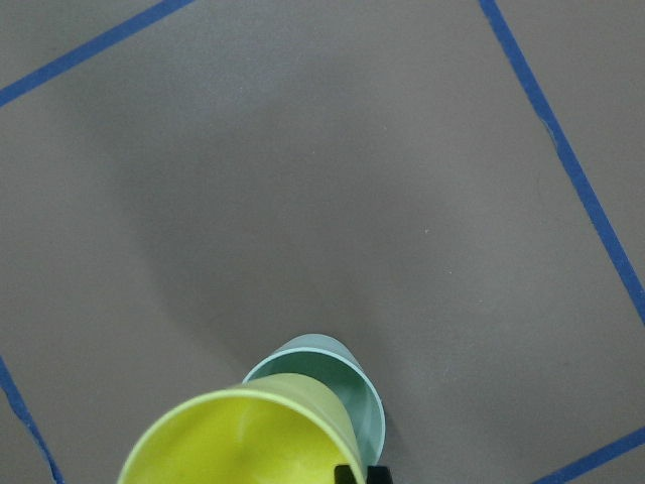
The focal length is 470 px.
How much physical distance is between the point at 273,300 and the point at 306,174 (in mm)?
87

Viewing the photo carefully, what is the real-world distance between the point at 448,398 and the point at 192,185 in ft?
0.728

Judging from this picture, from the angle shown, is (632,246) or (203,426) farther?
(632,246)

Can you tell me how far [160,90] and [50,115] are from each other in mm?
77

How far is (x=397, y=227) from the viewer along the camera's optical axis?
1.013 feet

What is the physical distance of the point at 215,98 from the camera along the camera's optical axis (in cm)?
31.1

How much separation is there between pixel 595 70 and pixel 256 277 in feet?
0.861

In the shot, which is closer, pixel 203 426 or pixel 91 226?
pixel 203 426

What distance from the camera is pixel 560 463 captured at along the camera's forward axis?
306 millimetres

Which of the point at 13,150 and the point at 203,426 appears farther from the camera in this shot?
the point at 13,150

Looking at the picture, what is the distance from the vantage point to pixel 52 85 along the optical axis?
31.3cm

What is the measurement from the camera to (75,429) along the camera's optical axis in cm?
31.5

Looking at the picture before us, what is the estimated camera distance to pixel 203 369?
313 mm

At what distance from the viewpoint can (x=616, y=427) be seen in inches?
11.99

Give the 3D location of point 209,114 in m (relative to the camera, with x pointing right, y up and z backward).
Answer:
(-0.076, 0.084, -0.311)

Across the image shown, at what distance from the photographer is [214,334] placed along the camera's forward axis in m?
0.312

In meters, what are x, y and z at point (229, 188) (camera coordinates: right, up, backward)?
(-0.063, 0.035, -0.311)

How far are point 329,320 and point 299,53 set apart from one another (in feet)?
0.585

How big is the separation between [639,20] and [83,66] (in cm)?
37.1

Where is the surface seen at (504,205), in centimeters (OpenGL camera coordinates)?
(12.0, 2.3, -30.6)

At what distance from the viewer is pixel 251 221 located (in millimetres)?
311
